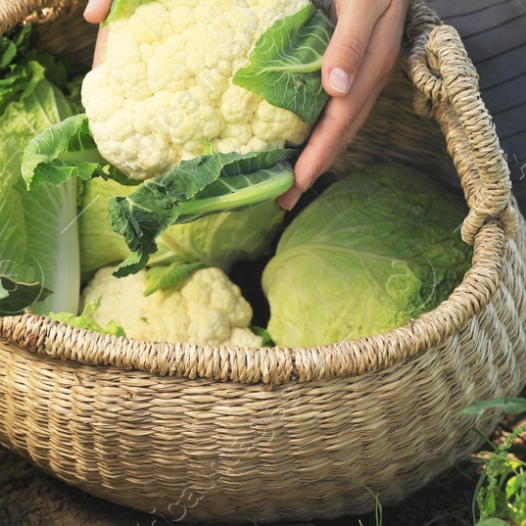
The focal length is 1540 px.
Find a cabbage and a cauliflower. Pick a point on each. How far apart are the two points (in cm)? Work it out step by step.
Cabbage: at (15, 207), depth ≈ 111.2 cm
Cauliflower: at (195, 89), depth ≈ 105.0 cm
Difference in the image plane ≈ 15.6 cm
Depth difference = 111.2 - 105.0 = 6.2 cm
Straight-line distance = sqrt(difference in the image plane^2 + depth difference^2) = sqrt(15.6^2 + 6.2^2) = 16.8 cm
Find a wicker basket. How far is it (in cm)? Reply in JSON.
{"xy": [246, 395], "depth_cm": 91.1}
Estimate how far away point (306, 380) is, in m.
0.912
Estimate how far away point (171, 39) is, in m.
1.058
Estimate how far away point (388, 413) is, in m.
0.931
